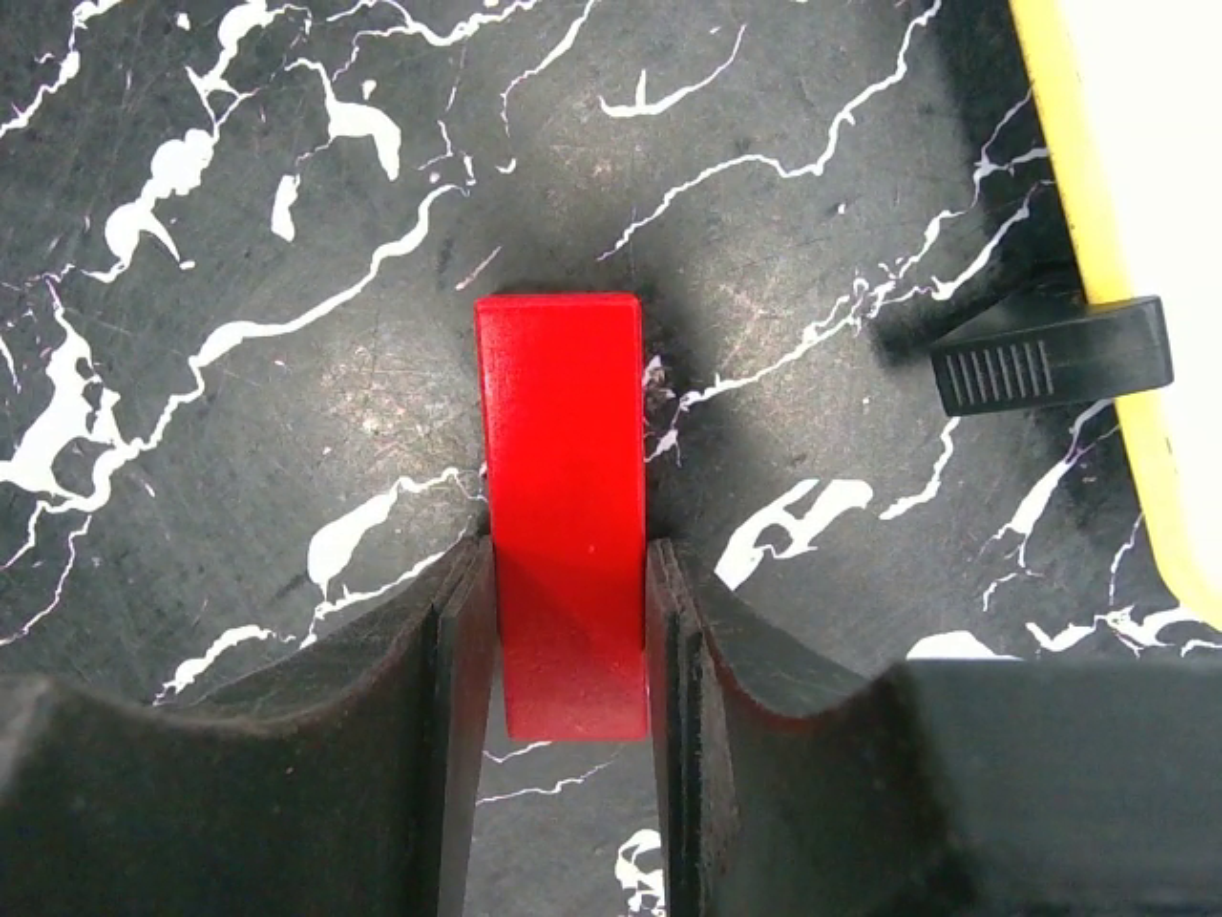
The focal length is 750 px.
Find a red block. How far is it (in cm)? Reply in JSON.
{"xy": [558, 354], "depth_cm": 12.9}
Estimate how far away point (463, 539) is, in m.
0.142
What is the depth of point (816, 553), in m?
0.153
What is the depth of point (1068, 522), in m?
0.151
